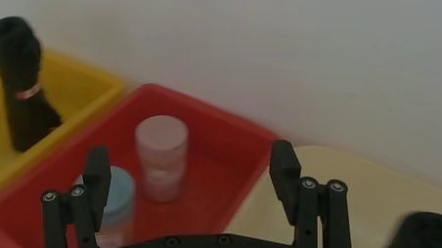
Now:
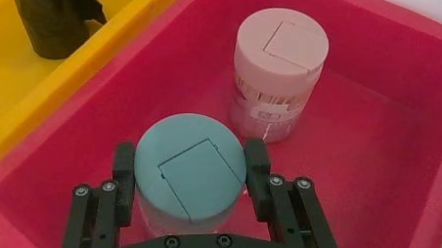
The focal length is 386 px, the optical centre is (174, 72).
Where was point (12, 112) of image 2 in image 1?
[1, 171]
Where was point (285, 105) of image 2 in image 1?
[164, 171]
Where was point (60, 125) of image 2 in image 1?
[29, 178]
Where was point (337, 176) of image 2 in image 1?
[203, 220]
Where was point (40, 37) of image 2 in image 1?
[18, 135]
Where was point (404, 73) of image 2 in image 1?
[244, 156]
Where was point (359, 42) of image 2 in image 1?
[218, 138]
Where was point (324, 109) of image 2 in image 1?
[200, 181]
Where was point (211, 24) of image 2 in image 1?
[130, 128]
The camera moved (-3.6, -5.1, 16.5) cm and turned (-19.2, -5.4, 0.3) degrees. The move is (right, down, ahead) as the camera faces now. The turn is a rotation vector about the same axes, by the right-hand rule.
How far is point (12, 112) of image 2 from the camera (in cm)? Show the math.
Match in image 1: (1, 171)
Lens distortion: small
Corrected for the turn = (1, 171) rotated by (19.2, 5.4, -0.3) degrees = (47, 39)
Disparity in y = 39 - 112 = -73 px
Pixels from centre = 39 - 72 = -33 px
Depth = (focal length * move down - pixels from centre * move ahead) / disparity = (386 * (-5.1) - (-33) * 16.5) / (-73) = (-1968.6 - (-544.5)) / (-73) = -1424.1 / (-73) = 19.5 cm
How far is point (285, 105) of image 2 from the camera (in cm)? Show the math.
Match in image 1: (164, 171)
Lens distortion: small
Corrected for the turn = (164, 171) rotated by (19.2, 5.4, -0.3) degrees = (201, 39)
Disparity in x = 201 - 285 = -84 px
Pixels from centre = 201 - 174 = 27 px
Depth = (focal length * move right - pixels from centre * move ahead) / disparity = (386 * (-3.6) - 27 * 16.5) / (-84) = (-1389.6 - 445.5) / (-84) = -1835.1 / (-84) = 21.8 cm
